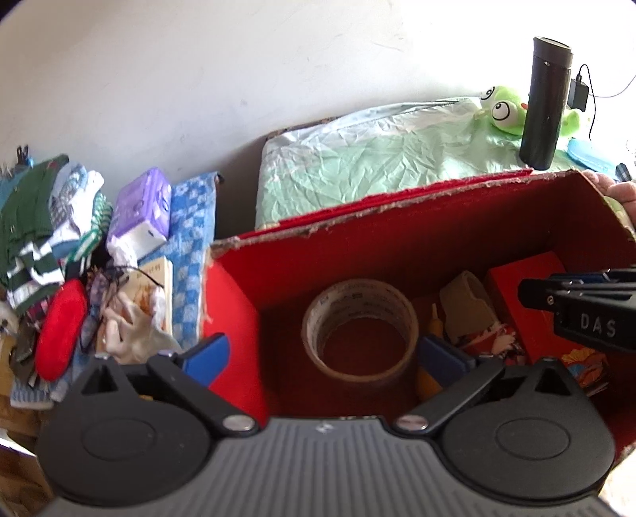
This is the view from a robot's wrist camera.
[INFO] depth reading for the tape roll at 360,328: 26.8 cm
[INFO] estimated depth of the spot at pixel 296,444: 5.3 cm
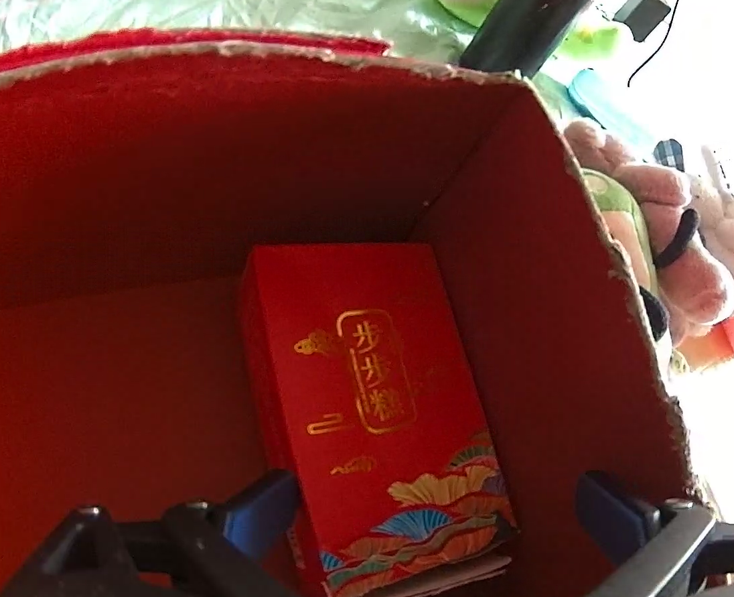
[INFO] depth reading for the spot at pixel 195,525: 8.8 cm
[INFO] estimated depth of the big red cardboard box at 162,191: 15.8 cm
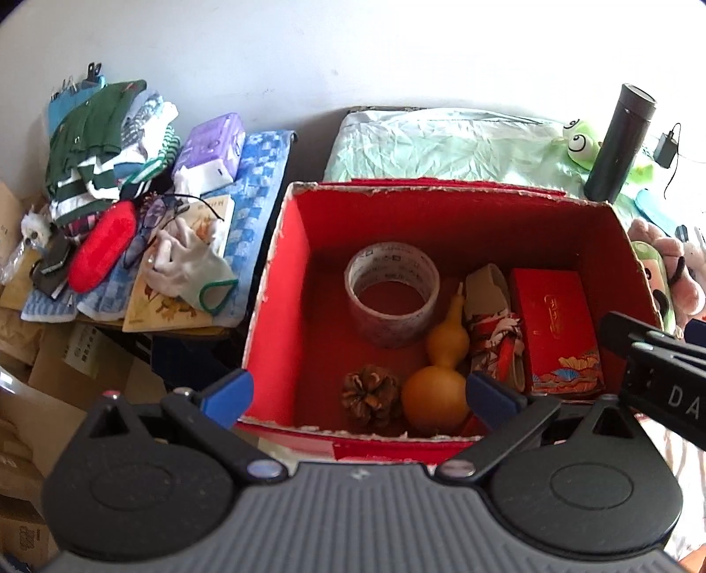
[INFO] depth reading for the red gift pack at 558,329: 26.9 cm
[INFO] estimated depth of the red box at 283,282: 24.6 cm
